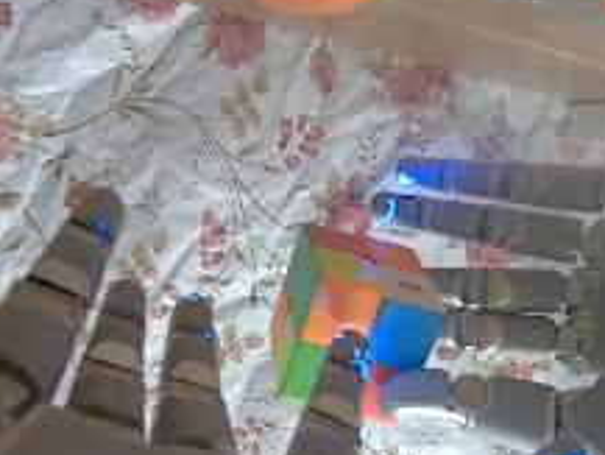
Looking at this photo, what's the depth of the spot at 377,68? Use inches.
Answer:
around 27.7 in
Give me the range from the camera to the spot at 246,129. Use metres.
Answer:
around 0.644 m
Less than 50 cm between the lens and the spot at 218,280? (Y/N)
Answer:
N
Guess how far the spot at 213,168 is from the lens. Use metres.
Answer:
around 0.631 m
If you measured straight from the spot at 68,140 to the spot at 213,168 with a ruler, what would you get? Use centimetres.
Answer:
around 13.9 cm
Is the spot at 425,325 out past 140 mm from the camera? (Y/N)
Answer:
Y
